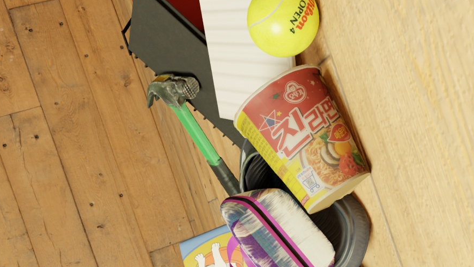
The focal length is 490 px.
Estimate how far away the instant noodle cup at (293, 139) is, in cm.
46.4
